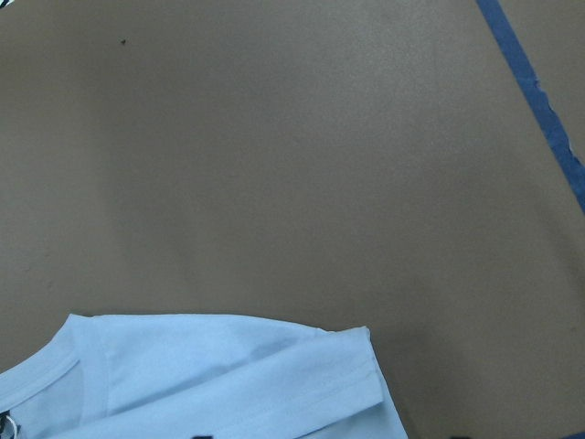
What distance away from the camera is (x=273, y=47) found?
26.9 centimetres

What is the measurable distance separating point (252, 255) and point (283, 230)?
25mm

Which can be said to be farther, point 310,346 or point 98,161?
point 98,161

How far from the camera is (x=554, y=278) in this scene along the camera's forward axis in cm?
22.0

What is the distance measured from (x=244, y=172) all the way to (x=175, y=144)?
0.173 ft

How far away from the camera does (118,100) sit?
29.1 cm

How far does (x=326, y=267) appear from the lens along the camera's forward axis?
0.25m

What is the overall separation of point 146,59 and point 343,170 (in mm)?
157

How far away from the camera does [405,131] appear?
24.5 centimetres

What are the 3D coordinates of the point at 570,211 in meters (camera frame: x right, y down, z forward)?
(0.145, -0.003, 0.221)

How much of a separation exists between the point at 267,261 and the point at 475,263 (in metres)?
0.12

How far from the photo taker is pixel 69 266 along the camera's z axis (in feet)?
0.95

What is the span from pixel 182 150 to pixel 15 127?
138mm

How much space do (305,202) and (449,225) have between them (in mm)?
83

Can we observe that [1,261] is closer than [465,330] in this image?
No

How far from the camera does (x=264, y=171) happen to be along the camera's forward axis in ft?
0.86

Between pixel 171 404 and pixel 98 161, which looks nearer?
pixel 171 404

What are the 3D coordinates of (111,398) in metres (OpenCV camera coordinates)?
(-0.116, 0.115, 0.269)

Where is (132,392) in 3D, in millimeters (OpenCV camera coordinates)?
(-102, 110, 266)

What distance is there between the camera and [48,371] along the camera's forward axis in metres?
0.28

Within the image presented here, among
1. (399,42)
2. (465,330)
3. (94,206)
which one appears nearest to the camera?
(465,330)

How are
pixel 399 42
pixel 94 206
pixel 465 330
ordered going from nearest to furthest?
pixel 465 330
pixel 399 42
pixel 94 206

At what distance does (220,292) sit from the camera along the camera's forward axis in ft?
0.86
